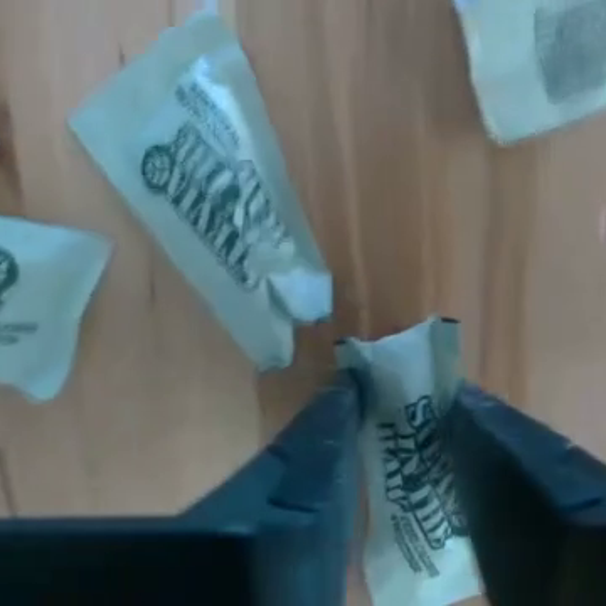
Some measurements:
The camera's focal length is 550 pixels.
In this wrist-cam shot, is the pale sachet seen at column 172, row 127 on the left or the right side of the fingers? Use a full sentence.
Horizontally, the pale sachet seen at column 172, row 127 is offset from the gripper to the left.
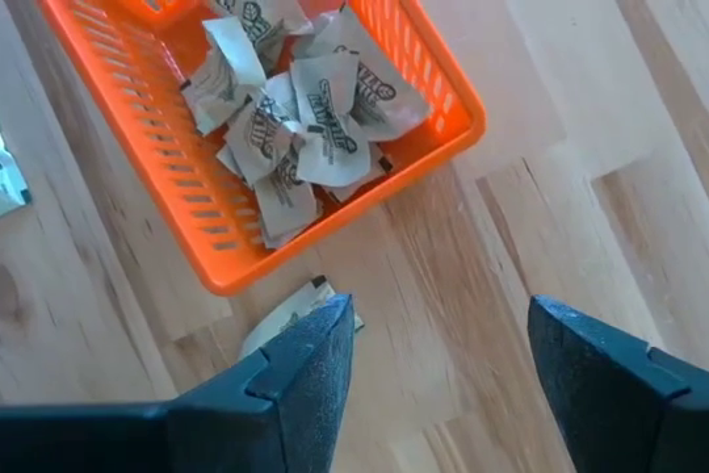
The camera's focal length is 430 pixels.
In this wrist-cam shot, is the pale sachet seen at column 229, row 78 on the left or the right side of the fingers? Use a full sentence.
Horizontally, the pale sachet seen at column 229, row 78 is offset from the gripper to the left.
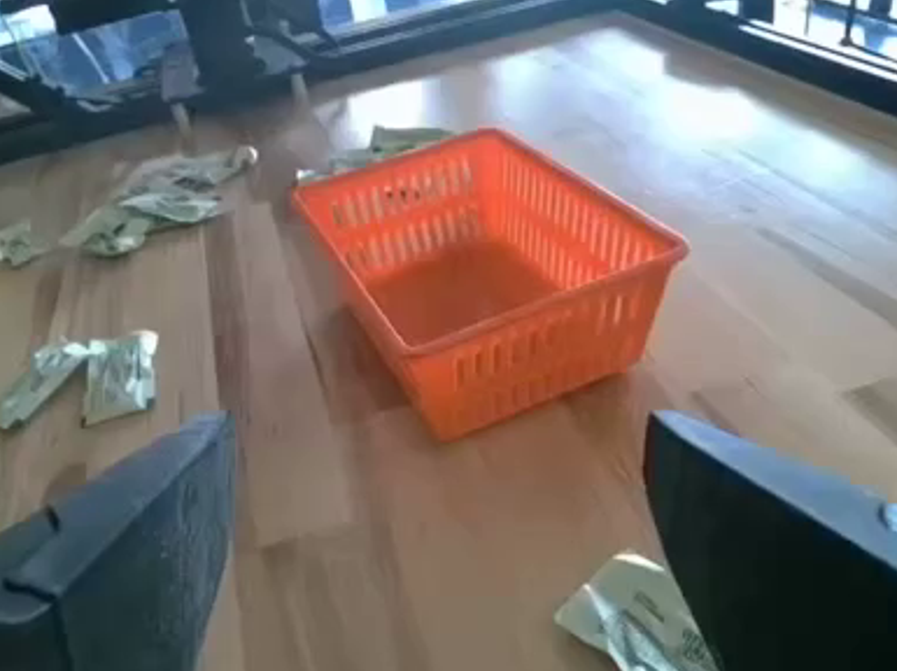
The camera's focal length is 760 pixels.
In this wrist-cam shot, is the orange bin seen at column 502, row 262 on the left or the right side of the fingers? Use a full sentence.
Horizontally, the orange bin seen at column 502, row 262 is offset from the gripper to the right.
